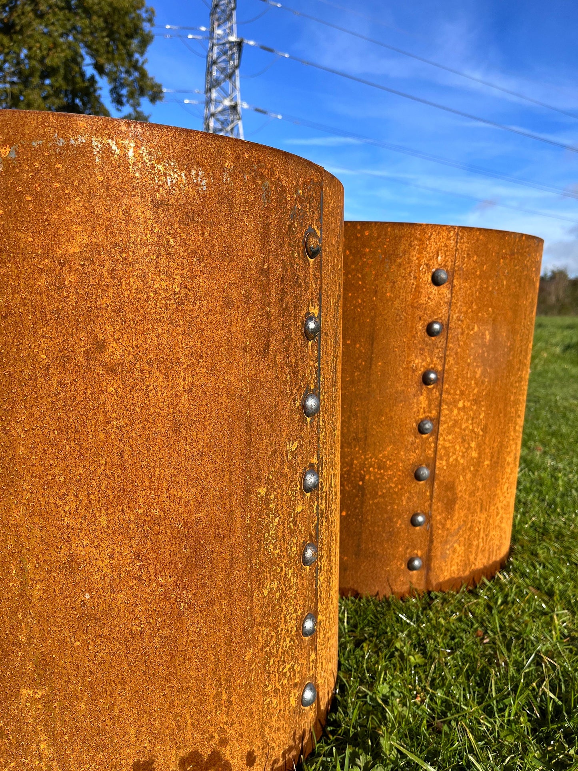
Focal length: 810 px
For the log: distance between pixel (478, 461) and the rusty corten steel planter at (462, 407)?
Answer: approximately 3.3 in
How far from the camera would you say the rusty corten steel planter at (462, 407) is?
Answer: approximately 39.9 in
Does pixel (202, 350) sit beyond the 9.8 in mark from the camera?
Answer: yes
distance from pixel (202, 350) to pixel (151, 609)?
Answer: approximately 7.8 in
I need to know: is pixel (151, 609) nearer the camera than pixel (478, 461) is?
Answer: yes
Under 50 in from the camera, pixel (107, 605)?
Answer: yes
